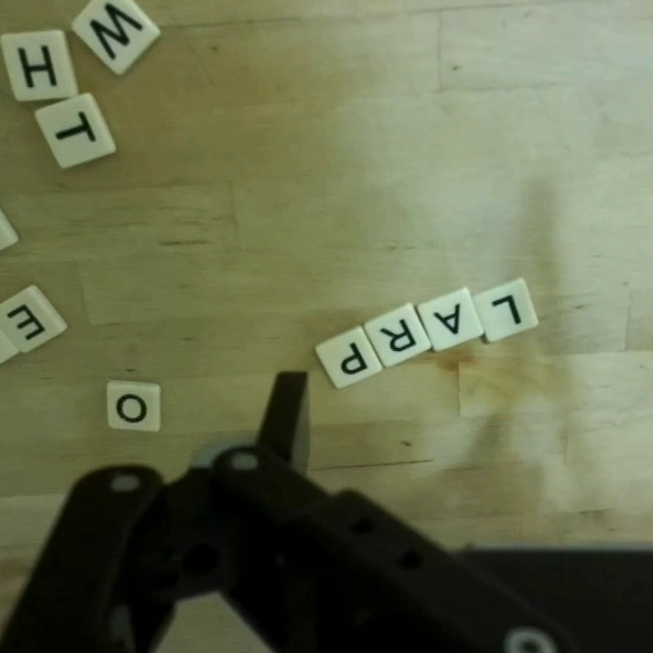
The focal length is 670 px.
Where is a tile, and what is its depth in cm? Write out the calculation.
Location: (70, 121)
Opposite edges: (49, 143), (103, 118)
Span in pixels = sqrt((103 - 49)^2 + (143 - 118)^2) = 60 px
True span ≈ 1.9 cm
Distance = focal length * true span / span in pixels = 670 * 1.9 / 60 = 21.2 cm
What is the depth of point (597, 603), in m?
0.085
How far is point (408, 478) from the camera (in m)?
0.261
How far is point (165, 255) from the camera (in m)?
0.226
